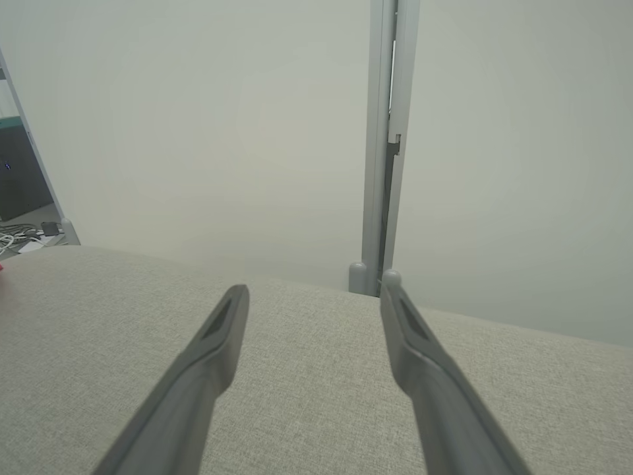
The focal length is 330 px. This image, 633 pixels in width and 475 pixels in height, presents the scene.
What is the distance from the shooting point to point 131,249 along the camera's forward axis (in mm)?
973

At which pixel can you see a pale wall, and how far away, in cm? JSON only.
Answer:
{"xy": [215, 132], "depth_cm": 70.8}

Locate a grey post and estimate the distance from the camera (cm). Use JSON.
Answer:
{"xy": [380, 132], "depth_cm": 59.1}

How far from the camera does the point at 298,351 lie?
0.935 feet

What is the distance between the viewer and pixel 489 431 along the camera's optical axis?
0.060 m

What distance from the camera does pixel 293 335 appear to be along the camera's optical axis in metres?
0.306

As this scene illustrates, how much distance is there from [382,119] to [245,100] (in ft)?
0.889

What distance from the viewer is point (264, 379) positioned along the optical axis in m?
0.252

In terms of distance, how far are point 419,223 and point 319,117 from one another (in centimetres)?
26.9

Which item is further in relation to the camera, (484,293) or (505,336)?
(484,293)

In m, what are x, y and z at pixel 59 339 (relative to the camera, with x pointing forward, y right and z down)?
(0.300, -0.253, 0.100)

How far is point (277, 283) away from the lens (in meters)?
0.416

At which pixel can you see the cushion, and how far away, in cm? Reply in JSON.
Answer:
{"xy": [51, 370], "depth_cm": 26.3}

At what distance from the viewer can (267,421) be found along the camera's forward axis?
0.218m

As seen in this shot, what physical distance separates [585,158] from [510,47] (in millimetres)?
191

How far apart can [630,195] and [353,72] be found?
458 mm

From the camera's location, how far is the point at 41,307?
0.357 m

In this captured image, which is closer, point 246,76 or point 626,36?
point 626,36

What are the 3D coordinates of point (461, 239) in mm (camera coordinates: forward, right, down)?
(598, 262, 5)

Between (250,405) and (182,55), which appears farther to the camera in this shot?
(182,55)
